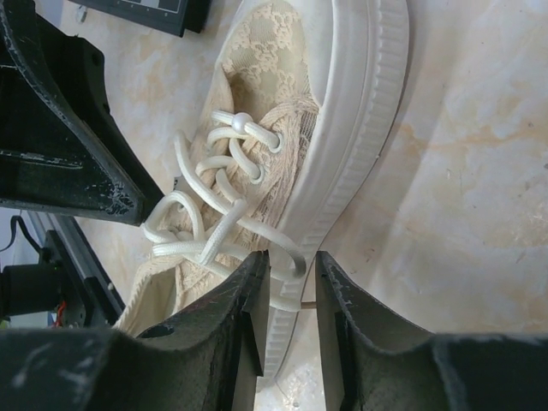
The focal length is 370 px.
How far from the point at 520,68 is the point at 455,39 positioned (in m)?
0.030

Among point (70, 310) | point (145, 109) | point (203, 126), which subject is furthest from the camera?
point (70, 310)

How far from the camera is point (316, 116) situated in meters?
0.149

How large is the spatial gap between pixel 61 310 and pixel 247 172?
17.21 inches

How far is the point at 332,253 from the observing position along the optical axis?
0.193 meters

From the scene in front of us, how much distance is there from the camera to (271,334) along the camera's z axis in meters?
0.202

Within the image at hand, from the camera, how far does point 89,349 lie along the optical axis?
0.033 meters

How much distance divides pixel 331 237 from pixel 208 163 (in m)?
0.073

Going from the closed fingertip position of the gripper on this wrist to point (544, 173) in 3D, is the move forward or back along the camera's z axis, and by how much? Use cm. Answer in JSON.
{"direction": "back", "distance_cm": 2.3}

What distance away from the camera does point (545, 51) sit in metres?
0.126

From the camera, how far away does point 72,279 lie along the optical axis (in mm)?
477

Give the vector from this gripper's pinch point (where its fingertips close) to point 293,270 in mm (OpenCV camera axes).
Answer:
(2, 5, 4)

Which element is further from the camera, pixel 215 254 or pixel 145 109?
pixel 145 109

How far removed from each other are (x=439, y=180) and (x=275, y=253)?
7.6 cm

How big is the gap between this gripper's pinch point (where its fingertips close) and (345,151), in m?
0.051

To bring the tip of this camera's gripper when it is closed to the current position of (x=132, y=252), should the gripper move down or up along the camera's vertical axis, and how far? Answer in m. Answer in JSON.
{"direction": "down", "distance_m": 0.025}

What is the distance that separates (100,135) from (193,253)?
0.330 feet

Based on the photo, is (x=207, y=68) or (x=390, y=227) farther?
(x=207, y=68)

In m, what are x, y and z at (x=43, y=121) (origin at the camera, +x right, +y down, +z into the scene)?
(-0.104, -0.038, 0.175)

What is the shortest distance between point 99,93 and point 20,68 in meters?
0.061

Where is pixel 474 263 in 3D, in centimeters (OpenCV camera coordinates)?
(8.0, 2.3, 14.2)

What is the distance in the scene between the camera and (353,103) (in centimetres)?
15.0

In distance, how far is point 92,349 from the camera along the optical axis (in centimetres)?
3.3

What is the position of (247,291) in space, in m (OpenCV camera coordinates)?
(-0.007, 0.023, 0.101)

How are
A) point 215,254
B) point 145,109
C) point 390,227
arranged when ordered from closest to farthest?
point 215,254, point 390,227, point 145,109

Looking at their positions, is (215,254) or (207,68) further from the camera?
(207,68)
